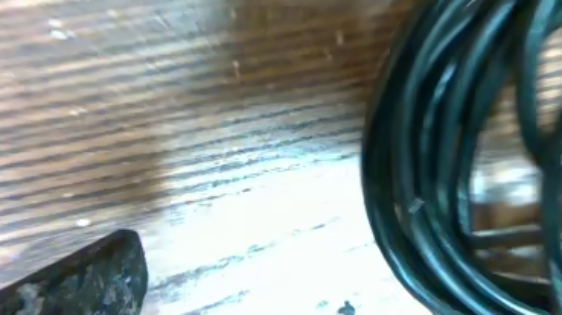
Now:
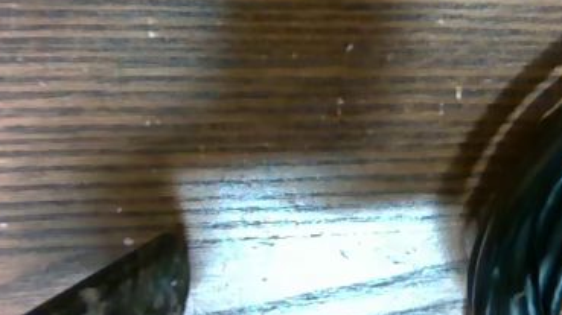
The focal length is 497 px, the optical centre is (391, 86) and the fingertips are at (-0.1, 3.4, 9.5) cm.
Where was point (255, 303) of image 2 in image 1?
[210, 262]
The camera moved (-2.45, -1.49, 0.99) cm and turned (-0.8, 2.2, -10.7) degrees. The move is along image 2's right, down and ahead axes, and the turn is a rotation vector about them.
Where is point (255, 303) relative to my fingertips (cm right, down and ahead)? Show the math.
Same point in image 1: (210, 262)
Lens distortion: small
With the camera's turn undone = (210, 262) rotated by (0.8, -2.2, 10.7) degrees = (160, 218)
Disparity in x = 160 - 255 = -95 px
Pixels from centre = 160 - 391 = -231 px
Depth = (focal length * move right - pixels from centre * move ahead) / disparity = (497 * (-2.45) - (-231) * 0.99) / (-95) = (-1217.65 - (-228.69)) / (-95) = -988.96 / (-95) = 10.4 cm
Right of the camera = (x - centre x) * depth / focal length = (255 - 391) * 10.4 / 497 = -2.8 cm
Down from the camera = (y - centre y) * depth / focal length = (303 - 86) * 10.4 / 497 = 4.5 cm
From the fingertips = (right, down, depth) - fingertips = (-2.8, 4.5, 10.4) - (-0.1, 3.4, 9.5) = (-2.7, 1.1, 0.9) cm
If I closed now, would that point be between the fingertips? maybe
